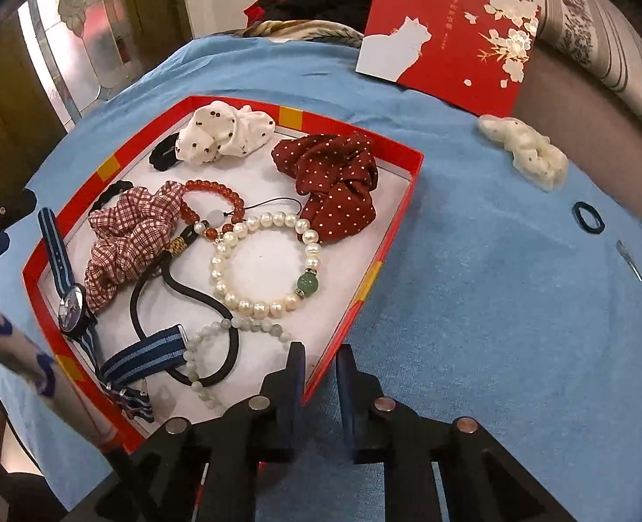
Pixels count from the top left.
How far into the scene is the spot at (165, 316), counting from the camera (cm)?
13.9 cm

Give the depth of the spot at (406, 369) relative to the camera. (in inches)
5.2 in

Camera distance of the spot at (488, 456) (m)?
0.046 m

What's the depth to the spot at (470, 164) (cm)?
22.1 cm

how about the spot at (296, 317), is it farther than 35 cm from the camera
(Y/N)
N

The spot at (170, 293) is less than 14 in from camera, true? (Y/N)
Y

